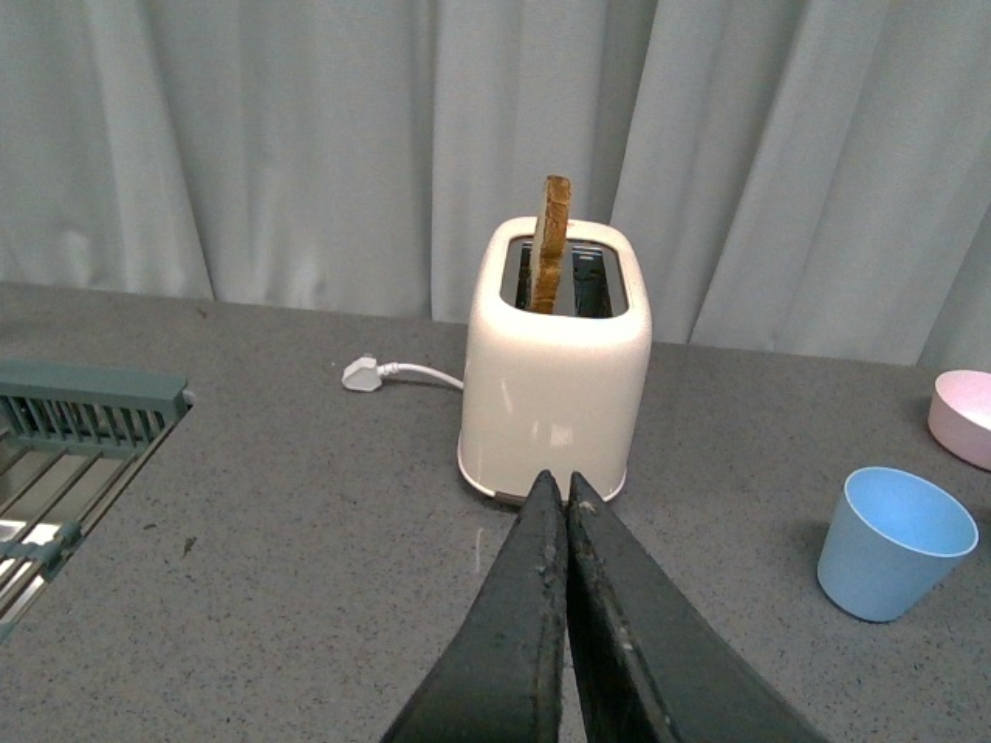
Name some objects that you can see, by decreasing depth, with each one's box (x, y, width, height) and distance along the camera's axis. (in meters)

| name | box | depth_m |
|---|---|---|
| gray dish rack | [0, 359, 189, 282] | 0.598 |
| blue cup | [818, 467, 161, 155] | 0.428 |
| white toaster | [457, 217, 195, 285] | 0.415 |
| bread slice | [528, 175, 43, 139] | 0.397 |

